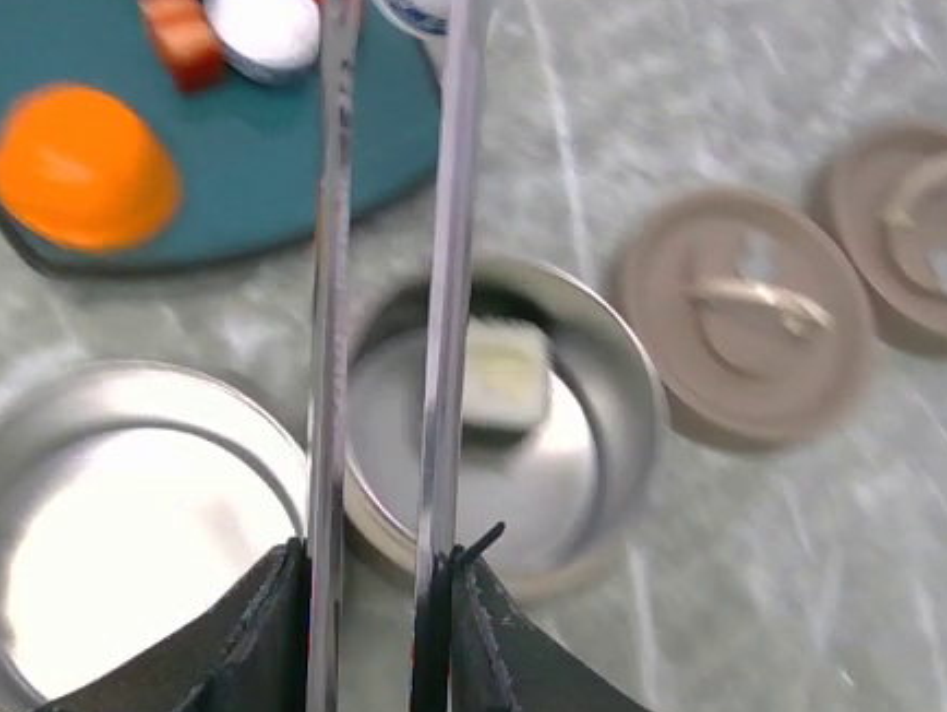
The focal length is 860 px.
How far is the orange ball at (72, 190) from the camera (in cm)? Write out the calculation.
True size ≈ 5.4 cm
Opposite edges: (39, 237), (130, 109)
Size in the image = √((130 − 39)² + (237 − 109)²) = 157 px
Distance from the camera = focal length × true size ÷ size in the image = 860 × 5.4 ÷ 157 = 29.6 cm
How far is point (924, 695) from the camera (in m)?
0.336
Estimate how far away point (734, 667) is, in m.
0.322
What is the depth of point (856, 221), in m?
0.382
